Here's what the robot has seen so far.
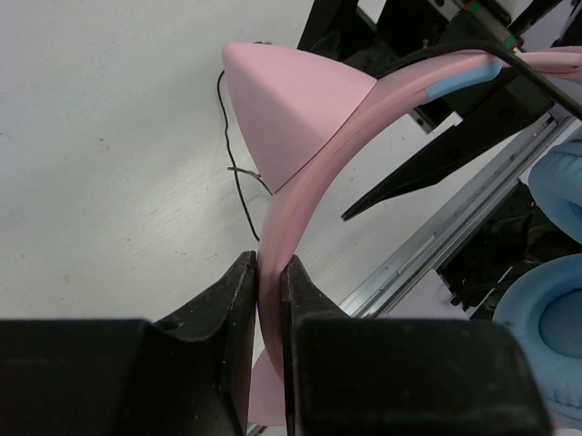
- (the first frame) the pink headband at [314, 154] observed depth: 10.8 centimetres
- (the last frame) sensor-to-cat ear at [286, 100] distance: 10.6 centimetres
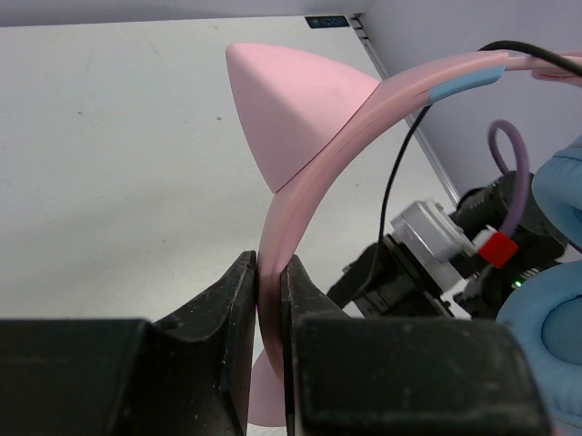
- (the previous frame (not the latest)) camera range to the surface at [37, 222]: 34.3 centimetres
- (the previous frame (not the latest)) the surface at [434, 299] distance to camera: 45.4 centimetres
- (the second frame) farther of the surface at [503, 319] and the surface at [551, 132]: The surface at [551, 132]
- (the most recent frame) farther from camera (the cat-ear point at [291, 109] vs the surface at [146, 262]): The surface at [146, 262]
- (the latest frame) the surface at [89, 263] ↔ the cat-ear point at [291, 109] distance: 44.3 centimetres
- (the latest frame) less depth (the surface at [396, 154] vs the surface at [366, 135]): The surface at [366, 135]
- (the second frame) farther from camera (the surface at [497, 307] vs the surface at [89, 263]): The surface at [89, 263]
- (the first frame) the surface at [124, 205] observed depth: 36.7 centimetres
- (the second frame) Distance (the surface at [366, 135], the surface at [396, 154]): 63.5 centimetres
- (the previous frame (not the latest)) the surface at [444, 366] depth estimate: 3.2 centimetres
